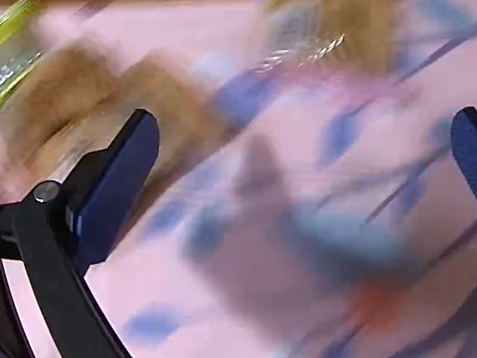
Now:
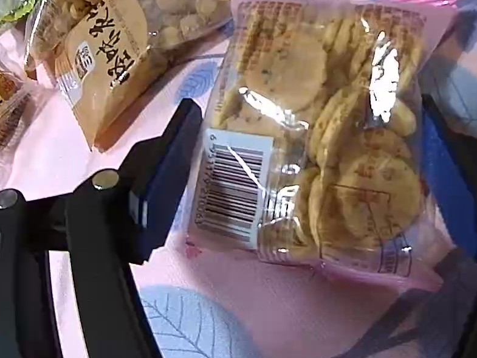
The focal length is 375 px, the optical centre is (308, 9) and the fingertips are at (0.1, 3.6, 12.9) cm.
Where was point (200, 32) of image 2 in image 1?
[167, 167]
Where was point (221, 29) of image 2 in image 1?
[184, 164]
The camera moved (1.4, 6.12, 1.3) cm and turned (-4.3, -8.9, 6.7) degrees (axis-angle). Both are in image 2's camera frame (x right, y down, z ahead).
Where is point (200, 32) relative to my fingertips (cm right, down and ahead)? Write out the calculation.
Match in image 1: (167, 167)
Lens distortion: too large to triangulate
Depth ≈ 15.1 cm
Right of the camera = (x - centre x) × depth / focal length = (200 - 308) × 15.1 / 375 = -4.3 cm
Down from the camera = (y - centre y) × depth / focal length = (32 - 9) × 15.1 / 375 = 0.9 cm
From the fingertips = (right, down, depth) - fingertips = (-4.3, 0.9, 15.1) - (0.1, 3.6, 12.9) = (-4.4, -2.7, 2.2) cm
Between the fingers? no
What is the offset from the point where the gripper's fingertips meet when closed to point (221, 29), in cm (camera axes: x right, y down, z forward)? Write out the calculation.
Match in image 1: (184, 164)
Lens distortion: too large to triangulate
Depth ≈ 16.2 cm
Right of the camera = (x - centre x) × depth / focal length = (221 - 308) × 16.2 / 375 = -3.8 cm
Down from the camera = (y - centre y) × depth / focal length = (29 - 9) × 16.2 / 375 = 0.9 cm
From the fingertips = (right, down, depth) - fingertips = (-3.8, 0.9, 16.2) - (0.1, 3.6, 12.9) = (-3.9, -2.7, 3.3) cm
Between the fingers? no
